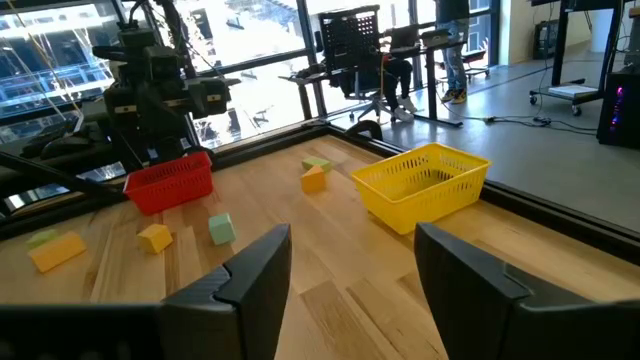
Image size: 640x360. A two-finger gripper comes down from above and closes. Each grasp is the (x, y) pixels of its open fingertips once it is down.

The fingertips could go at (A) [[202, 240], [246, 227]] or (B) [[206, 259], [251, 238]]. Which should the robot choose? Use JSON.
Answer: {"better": "A", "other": "misses"}

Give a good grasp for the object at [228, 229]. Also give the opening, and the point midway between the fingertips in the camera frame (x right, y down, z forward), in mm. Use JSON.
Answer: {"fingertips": [[206, 238], [242, 228]], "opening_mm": 52, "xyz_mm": [-148, 76, 470]}

